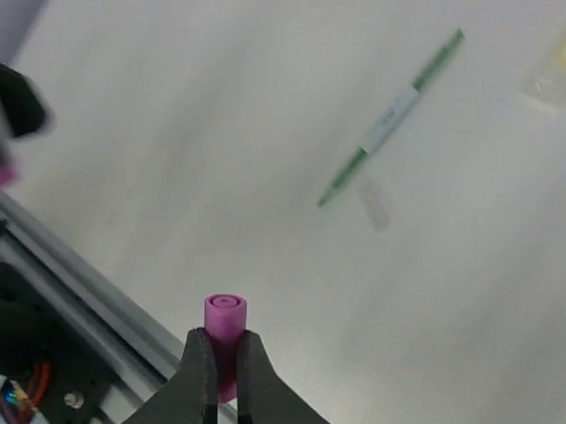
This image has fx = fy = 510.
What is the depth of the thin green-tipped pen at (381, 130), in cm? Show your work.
Real size ≈ 13.8 cm
Edges: (320, 206), (461, 33)
Size in pixels = √((461 − 320)² + (206 − 33)²) = 223 px
Depth = focal length × real size / size in pixels = 510 × 13.8 / 223 = 31.6 cm
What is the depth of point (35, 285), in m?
0.465
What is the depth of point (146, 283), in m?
0.401
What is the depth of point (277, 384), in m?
0.102
